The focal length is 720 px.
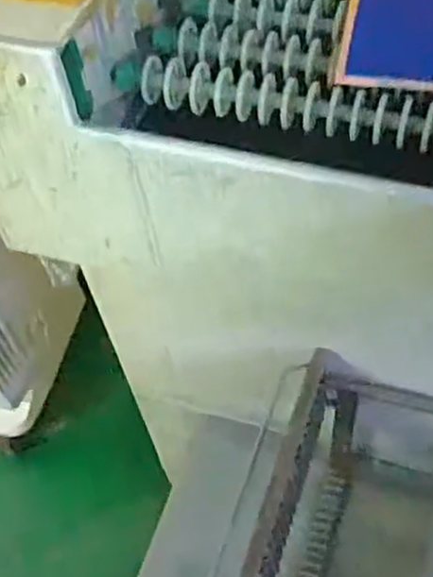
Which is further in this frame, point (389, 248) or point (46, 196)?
point (46, 196)

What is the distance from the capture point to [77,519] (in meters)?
1.629

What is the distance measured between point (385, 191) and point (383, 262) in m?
0.094

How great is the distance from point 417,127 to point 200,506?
55.3cm

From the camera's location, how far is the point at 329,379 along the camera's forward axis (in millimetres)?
776

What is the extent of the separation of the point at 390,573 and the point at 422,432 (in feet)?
0.595

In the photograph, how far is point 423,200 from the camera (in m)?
0.554

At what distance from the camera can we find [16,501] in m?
1.618

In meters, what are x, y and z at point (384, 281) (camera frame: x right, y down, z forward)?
(0.154, -0.004, 0.659)

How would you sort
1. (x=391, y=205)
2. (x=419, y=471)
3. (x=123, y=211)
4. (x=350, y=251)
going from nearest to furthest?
(x=391, y=205), (x=350, y=251), (x=123, y=211), (x=419, y=471)

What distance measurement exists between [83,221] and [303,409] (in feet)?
0.941

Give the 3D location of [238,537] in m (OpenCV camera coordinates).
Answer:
(0.021, 0.234, 0.645)

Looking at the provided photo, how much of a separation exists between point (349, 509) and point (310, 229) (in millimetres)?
423

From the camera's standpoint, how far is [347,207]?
22.69 inches

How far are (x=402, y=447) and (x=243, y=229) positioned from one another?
0.414 m

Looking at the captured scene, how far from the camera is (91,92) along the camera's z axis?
2.132ft

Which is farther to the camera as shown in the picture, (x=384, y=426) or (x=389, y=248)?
(x=384, y=426)

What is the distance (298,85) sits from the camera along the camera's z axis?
0.633 metres

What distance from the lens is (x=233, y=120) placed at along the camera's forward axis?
0.654 m

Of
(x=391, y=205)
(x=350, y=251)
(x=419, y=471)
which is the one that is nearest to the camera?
(x=391, y=205)

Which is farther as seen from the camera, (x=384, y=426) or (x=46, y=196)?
(x=384, y=426)

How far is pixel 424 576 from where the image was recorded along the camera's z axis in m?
0.826

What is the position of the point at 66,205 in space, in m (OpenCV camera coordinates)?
(-0.142, -0.076, 0.713)
